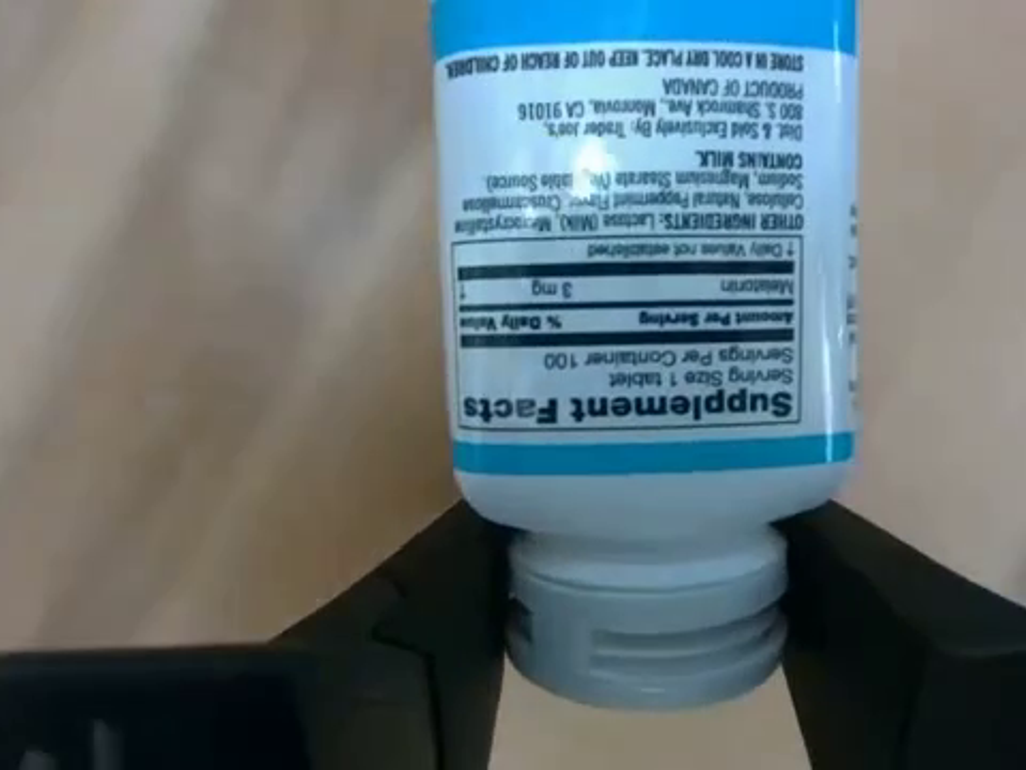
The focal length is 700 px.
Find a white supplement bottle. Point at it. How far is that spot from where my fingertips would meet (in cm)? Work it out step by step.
Where the fingertips would meet: pixel (627, 513), depth ≈ 11.0 cm
White supplement bottle: pixel (648, 116), depth ≈ 6.8 cm
Forward = object depth − fingertip depth = 6.8 − 11.0 = -4.2 cm
Right of the fingertips ≈ -0.2 cm
Down from the fingertips ≈ -4.6 cm
Total distance = √(forward² + right² + down²) = √((-4.2)² + (-0.2)² + (-4.6)²) = 6.2 cm
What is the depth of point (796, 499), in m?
0.076
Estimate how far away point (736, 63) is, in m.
0.069
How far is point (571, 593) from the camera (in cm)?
7.7
